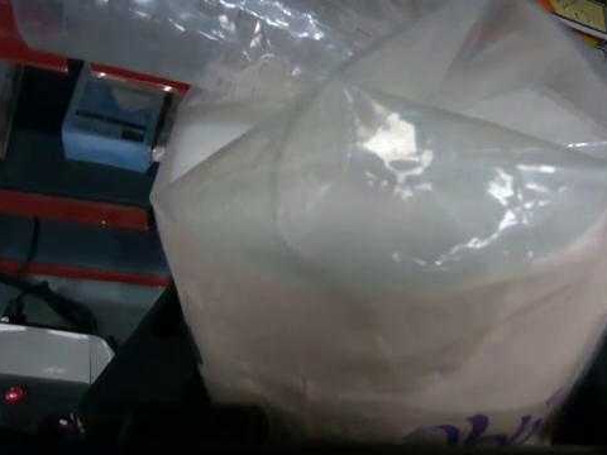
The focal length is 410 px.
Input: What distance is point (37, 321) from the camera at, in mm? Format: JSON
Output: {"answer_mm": 960}
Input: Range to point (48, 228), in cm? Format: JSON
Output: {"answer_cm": 98.0}
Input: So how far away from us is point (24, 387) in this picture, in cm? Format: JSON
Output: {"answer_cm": 82.8}
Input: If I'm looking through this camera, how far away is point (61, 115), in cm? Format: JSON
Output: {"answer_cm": 66.7}
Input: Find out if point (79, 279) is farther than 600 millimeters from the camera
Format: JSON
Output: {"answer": true}
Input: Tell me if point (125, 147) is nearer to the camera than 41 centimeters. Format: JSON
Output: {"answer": false}
